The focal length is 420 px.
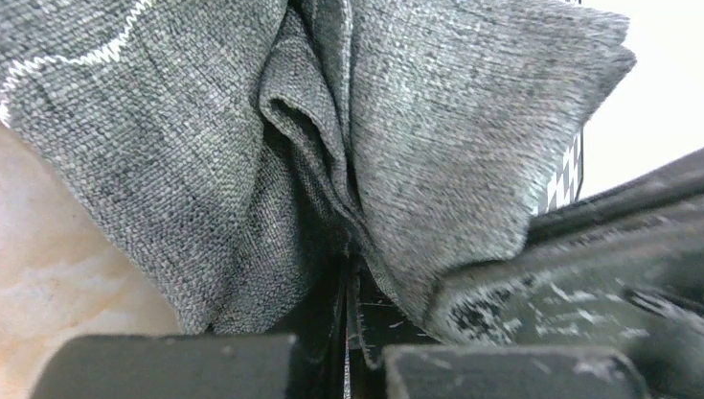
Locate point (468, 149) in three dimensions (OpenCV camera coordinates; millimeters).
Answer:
(24, -10, 84)

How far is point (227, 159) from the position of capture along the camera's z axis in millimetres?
89

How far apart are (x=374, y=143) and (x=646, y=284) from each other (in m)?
0.057

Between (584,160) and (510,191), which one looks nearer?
(510,191)

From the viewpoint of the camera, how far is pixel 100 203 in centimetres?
7.5

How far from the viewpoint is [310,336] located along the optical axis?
0.077 metres

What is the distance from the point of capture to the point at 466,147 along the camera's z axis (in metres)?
0.085

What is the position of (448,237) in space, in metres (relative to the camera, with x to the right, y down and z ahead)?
(0.019, 0.008, 0.084)

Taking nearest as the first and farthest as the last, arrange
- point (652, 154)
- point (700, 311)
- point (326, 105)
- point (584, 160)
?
point (700, 311), point (326, 105), point (652, 154), point (584, 160)

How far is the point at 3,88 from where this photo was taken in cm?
6.5

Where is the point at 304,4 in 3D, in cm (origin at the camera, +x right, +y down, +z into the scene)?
(-1.1, -4.6, 9.9)

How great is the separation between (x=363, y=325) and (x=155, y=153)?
0.173ft

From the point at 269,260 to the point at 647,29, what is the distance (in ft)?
1.787

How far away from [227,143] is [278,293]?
44 millimetres

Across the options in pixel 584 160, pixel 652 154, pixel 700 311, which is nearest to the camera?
pixel 700 311

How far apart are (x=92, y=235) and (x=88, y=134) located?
28mm

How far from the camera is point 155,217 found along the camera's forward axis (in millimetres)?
81

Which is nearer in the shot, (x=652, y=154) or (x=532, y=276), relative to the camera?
(x=532, y=276)

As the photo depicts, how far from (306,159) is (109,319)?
0.194ft

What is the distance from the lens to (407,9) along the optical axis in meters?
0.088

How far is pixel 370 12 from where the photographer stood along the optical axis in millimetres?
90

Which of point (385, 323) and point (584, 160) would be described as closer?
point (385, 323)

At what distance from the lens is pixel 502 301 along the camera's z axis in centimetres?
7.5
